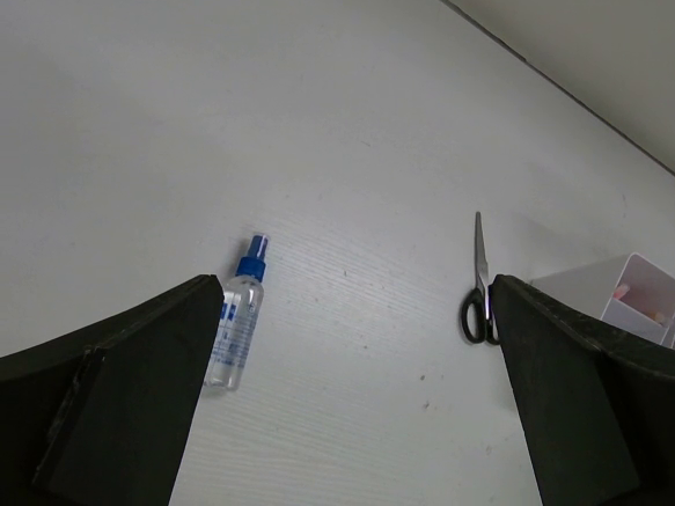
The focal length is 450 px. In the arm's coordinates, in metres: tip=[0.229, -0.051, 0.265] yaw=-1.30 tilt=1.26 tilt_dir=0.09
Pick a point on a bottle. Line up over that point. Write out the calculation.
Bottle: pixel (243, 291)
Going straight down, the gripper lands at: (218, 345)
Error right in the image ≈ 0.013 m
Error up in the image ≈ 0.043 m
Image right, in the arm's axes = (cos(yaw), sin(yaw)) = (cos(-1.30), sin(-1.30)) = (0.267, -0.964)
Image up, in the arm's axes = (-sin(yaw), cos(yaw)) = (0.964, 0.267)
Move = error right × image right + error up × image up = 0.013 × (0.267, -0.964) + 0.043 × (0.964, 0.267) = (0.045, -0.001) m
New position = tip + move = (0.229, -0.051) + (0.045, -0.001) = (0.274, -0.052) m
Distance to move = √(0.045² + (-0.001)²) = 0.045 m
Lined up to begin with (within 0.02 m)? 0.045 ≥ 0.02, so no
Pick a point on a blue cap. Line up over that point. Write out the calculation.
Blue cap: pixel (252, 262)
Going straight down, the gripper lands at: (218, 345)
Error right in the image ≈ 0.017 m
Error up in the image ≈ 0.067 m
Image right, in the arm's axes = (cos(yaw), sin(yaw)) = (cos(-1.30), sin(-1.30)) = (0.267, -0.964)
Image up, in the arm's axes = (-sin(yaw), cos(yaw)) = (0.964, 0.267)
Move = error right × image right + error up × image up = 0.017 × (0.267, -0.964) + 0.067 × (0.964, 0.267) = (0.069, 0.002) m
New position = tip + move = (0.229, -0.051) + (0.069, 0.002) = (0.298, -0.049) m
Distance to move = √(0.069² + 0.002²) = 0.069 m
Lined up to begin with (within 0.02 m)? 0.069 ≥ 0.02, so no
